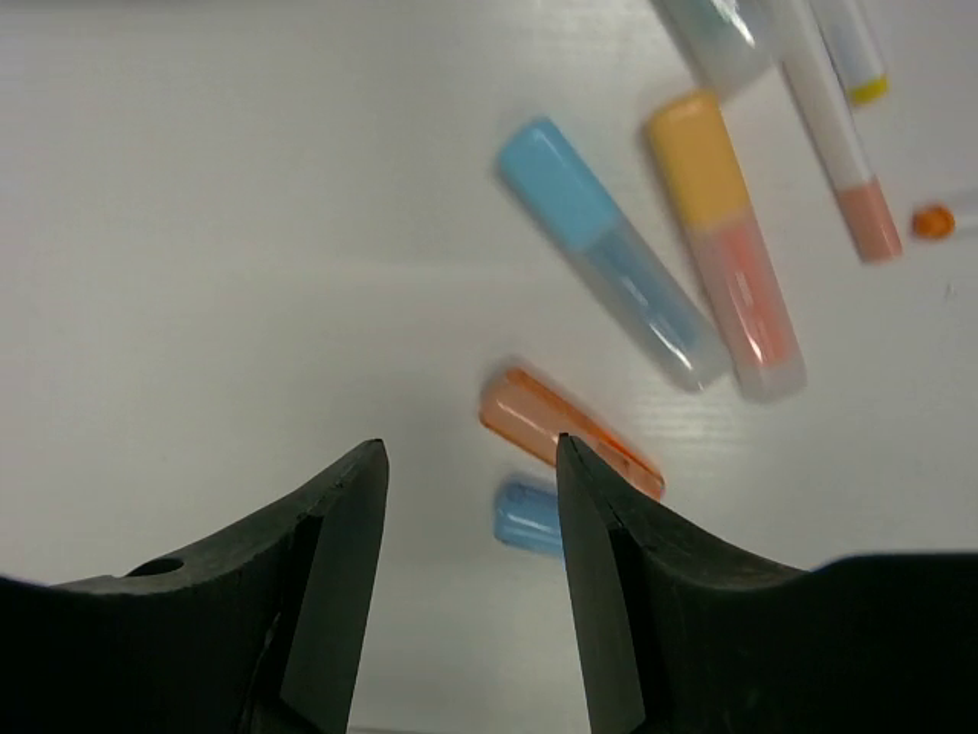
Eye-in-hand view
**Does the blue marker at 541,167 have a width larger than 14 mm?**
Yep.

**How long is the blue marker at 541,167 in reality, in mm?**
117

